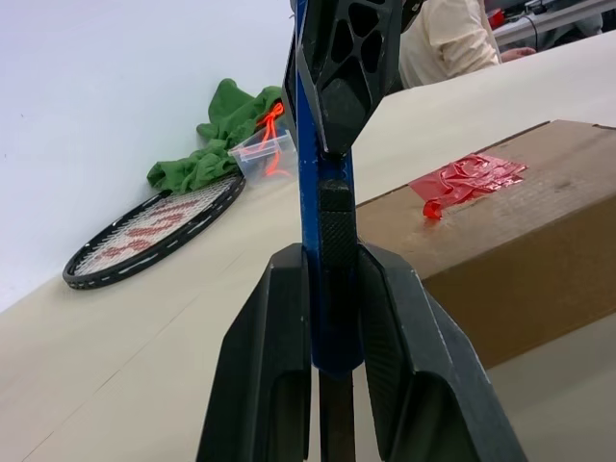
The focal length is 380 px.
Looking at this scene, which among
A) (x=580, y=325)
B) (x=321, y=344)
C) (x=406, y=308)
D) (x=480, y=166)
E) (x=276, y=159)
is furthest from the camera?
(x=276, y=159)

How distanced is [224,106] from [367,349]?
2.756ft

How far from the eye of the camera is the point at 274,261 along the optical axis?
0.272 feet

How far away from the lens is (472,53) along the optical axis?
957 millimetres

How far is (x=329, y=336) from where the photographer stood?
0.291 feet

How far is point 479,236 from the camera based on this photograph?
0.521 ft

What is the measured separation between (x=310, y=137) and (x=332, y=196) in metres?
0.018

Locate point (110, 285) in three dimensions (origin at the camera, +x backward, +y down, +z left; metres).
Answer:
(-0.476, 0.066, 0.248)

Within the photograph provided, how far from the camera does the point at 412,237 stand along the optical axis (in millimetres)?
182

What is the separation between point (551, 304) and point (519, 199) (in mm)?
48

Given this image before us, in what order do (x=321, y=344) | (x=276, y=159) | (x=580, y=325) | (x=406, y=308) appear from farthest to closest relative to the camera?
(x=276, y=159) > (x=580, y=325) > (x=321, y=344) > (x=406, y=308)

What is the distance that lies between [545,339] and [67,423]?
1.023 feet

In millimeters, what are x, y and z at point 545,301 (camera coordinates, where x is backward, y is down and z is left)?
(-160, 29, -102)

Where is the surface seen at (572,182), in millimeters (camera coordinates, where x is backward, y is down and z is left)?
(-170, -23, -120)

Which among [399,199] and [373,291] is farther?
[399,199]

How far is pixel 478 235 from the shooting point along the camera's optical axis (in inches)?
6.29

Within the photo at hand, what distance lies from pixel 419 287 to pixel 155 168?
0.718 m

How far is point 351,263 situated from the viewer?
90 mm

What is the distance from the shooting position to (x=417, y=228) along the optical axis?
0.615ft

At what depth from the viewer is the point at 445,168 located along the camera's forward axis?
23.5 centimetres

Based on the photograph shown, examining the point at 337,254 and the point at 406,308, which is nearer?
the point at 406,308

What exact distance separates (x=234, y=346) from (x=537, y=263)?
0.138 meters

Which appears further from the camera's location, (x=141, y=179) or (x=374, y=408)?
(x=141, y=179)
